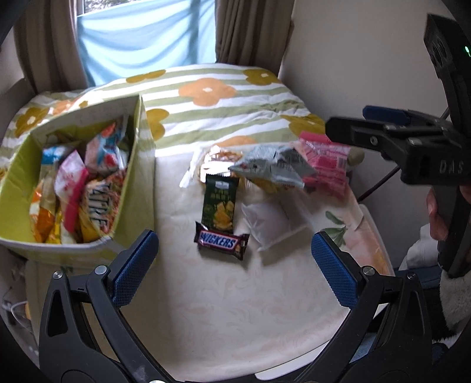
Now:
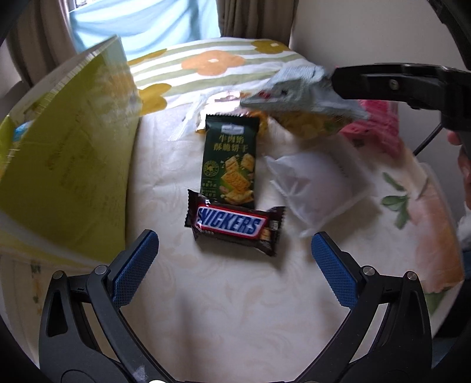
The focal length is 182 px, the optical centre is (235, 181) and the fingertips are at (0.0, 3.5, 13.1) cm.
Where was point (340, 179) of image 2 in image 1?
[284, 220]
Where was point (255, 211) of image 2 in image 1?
[233, 235]
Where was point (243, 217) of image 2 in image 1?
[226, 238]
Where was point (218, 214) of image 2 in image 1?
[212, 236]
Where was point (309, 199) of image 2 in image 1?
[263, 230]
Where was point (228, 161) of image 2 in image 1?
[218, 205]
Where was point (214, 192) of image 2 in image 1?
[209, 223]
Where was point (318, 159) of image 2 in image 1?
[271, 207]
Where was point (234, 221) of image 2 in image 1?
[221, 240]
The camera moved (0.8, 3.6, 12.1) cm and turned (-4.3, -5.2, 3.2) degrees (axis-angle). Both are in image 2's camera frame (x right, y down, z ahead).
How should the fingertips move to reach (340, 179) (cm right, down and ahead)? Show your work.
Same point in image 1: (284, 220)
Lens distortion: too large to triangulate
Depth ≈ 14.2 cm
Right of the camera ≈ 9.3 cm
Down from the camera ≈ -0.1 cm
From the fingertips = (right, down, depth) − fingertips = (9.3, -0.1, 14.2) − (0.0, 3.5, 13.1) = (9.3, -3.6, 1.1) cm
Between the fingers? no
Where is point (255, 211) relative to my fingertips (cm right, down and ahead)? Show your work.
Same point in image 1: (233, 235)
Lens distortion: small
Corrected for the turn = (233, 235) rotated by (4.3, 5.2, -3.2) degrees = (252, 220)
Disparity in y = 220 − 211 = 9 px, too small to triangulate
Depth ≈ 14.3 cm
Right of the camera = (x − centre x) × depth / focal length = (255 − 235) × 14.3 / 182 = 1.6 cm
Down from the camera = (y − centre y) × depth / focal length = (211 − 181) × 14.3 / 182 = 2.4 cm
From the fingertips = (right, down, depth) − fingertips = (1.6, 2.4, 14.3) − (0.0, 3.5, 13.1) = (1.6, -1.1, 1.2) cm
Between the fingers? maybe
